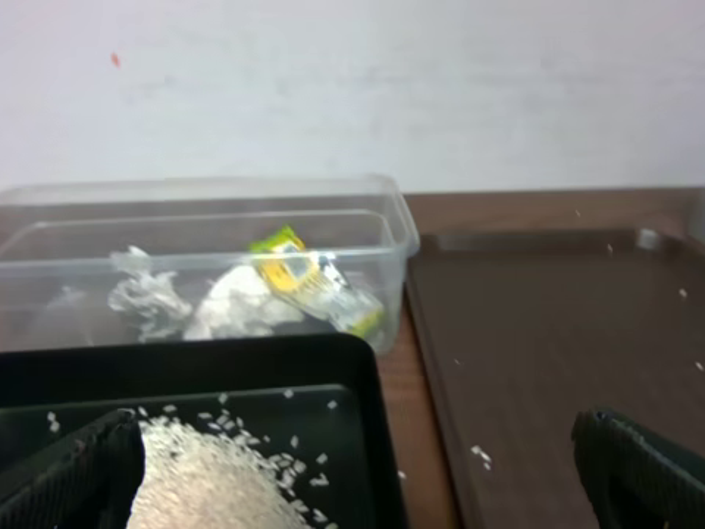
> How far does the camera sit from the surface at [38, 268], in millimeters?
284
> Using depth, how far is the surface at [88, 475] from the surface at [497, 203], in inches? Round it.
23
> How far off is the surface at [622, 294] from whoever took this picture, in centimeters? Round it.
43
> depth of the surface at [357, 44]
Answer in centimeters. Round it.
53
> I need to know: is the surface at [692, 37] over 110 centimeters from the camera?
No.
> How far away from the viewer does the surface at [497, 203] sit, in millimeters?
598
